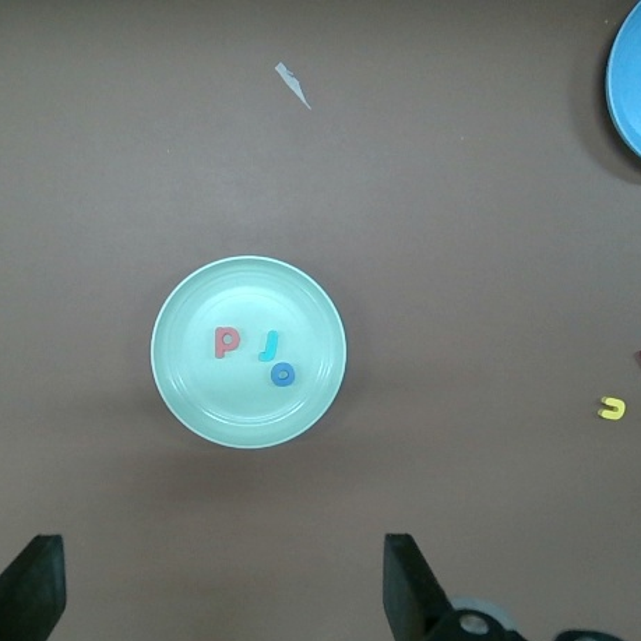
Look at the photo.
How far ahead of the fingertips is the green plate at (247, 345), measured along the gripper's pointing direction in metres?
about 0.404 m
In the wrist camera's image, what's the vertical gap between the green plate and the gripper's pointing direction in metres?
up by 0.022 m
